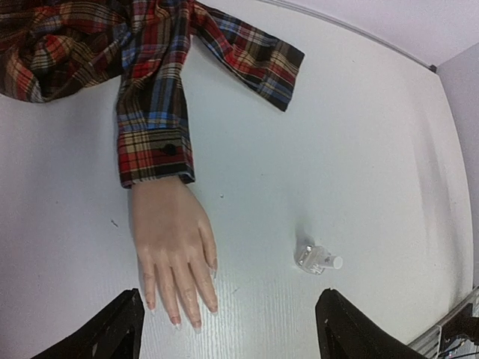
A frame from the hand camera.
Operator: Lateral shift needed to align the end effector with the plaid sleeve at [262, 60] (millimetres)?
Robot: 43 right
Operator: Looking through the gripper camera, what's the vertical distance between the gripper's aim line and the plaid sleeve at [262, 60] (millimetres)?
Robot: 90 up
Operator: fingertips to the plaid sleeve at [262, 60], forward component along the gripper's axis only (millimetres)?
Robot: 339
